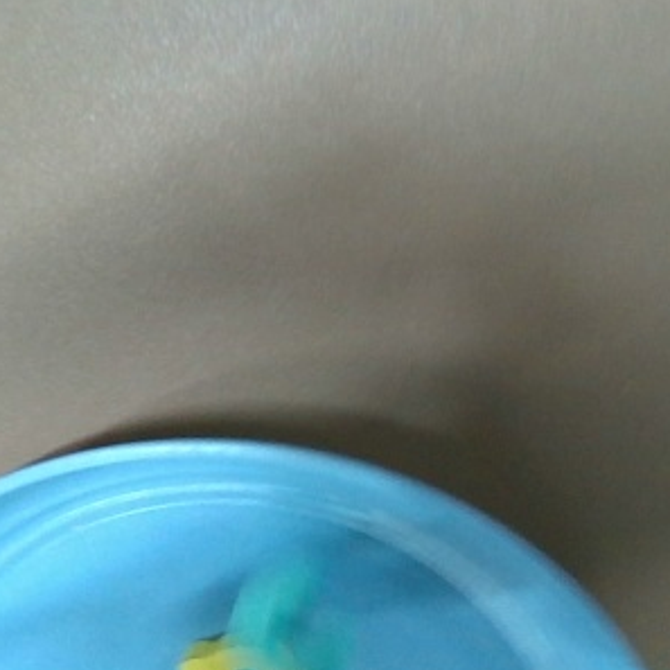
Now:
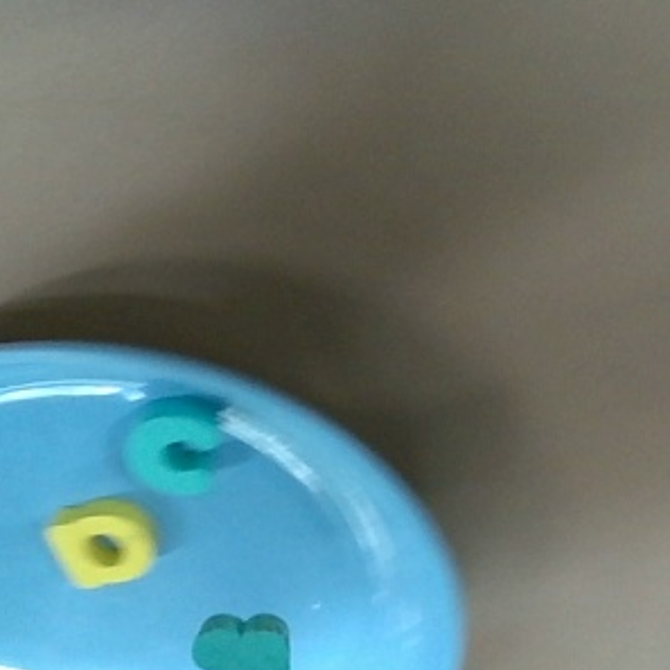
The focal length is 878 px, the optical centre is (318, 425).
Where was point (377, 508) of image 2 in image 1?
[567, 626]
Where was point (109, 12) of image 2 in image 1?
[266, 87]
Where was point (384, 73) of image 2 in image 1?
[548, 128]
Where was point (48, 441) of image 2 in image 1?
[186, 558]
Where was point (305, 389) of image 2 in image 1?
[472, 491]
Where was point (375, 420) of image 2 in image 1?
[553, 527]
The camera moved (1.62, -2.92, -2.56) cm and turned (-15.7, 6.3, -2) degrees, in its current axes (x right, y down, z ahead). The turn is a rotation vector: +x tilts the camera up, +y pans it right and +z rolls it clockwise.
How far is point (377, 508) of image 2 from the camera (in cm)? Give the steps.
Match in image 1: (567, 626)
Lens distortion: small
Corrected for the turn = (567, 626) rotated by (15.7, -6.3, 2) degrees = (457, 386)
Parallax in y = 386 - 508 = -122 px
Pixels from centre = 386 - 425 = -39 px
Depth = (focal length * move down - pixels from centre * move ahead) / parallax = (878 * (-2.92) - (-39) * (-2.56)) / (-122) = (-2563.76 - 99.84) / (-122) = -2663.6 / (-122) = 21.8 cm
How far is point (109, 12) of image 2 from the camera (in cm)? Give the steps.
Match in image 1: (266, 87)
Lens distortion: small
Corrected for the turn = (266, 87) rotated by (15.7, -6.3, 2) degrees = (169, -242)
Parallax in y = -242 - 12 = -254 px
Pixels from centre = -242 - 425 = -667 px
Depth = (focal length * move down - pixels from centre * move ahead) / parallax = (878 * (-2.92) - (-667) * (-2.56)) / (-254) = (-2563.76 - 1707.52) / (-254) = -4271.28 / (-254) = 16.8 cm
